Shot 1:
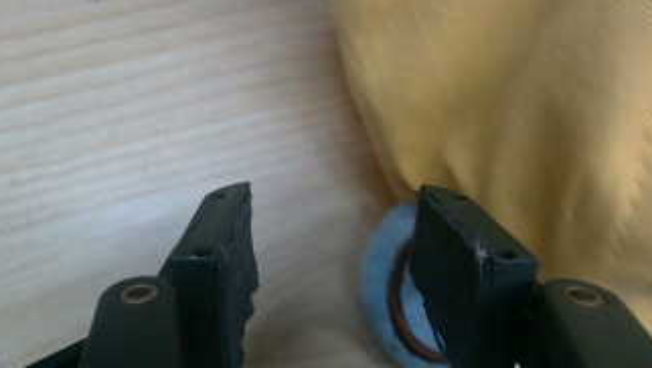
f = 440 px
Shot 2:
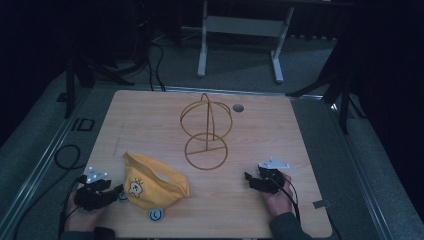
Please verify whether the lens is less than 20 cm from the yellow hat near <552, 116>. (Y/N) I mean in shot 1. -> Y
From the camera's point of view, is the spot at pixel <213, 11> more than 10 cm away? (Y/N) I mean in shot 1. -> Y
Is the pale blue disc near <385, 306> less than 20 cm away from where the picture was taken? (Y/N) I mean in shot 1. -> Y
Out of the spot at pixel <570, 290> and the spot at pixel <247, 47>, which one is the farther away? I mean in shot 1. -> Ranking the spot at pixel <570, 290> and the spot at pixel <247, 47> by depth, the farther comes out as the spot at pixel <247, 47>.
